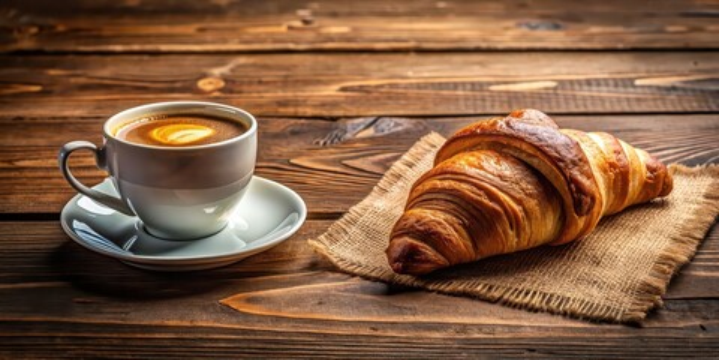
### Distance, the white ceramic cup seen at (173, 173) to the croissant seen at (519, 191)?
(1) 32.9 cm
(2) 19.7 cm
(2) 19.7 cm

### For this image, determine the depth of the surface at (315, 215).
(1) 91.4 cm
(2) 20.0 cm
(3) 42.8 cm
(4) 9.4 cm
(1) 91.4 cm

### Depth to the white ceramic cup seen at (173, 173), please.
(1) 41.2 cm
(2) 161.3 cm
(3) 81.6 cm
(3) 81.6 cm

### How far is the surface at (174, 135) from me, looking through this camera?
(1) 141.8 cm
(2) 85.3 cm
(2) 85.3 cm

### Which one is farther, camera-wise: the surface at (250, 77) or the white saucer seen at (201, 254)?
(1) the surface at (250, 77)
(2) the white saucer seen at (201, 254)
(1) the surface at (250, 77)

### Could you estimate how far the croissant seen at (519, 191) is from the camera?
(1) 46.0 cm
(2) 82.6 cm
(2) 82.6 cm

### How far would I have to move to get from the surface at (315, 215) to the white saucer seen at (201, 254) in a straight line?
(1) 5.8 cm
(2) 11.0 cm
(2) 11.0 cm

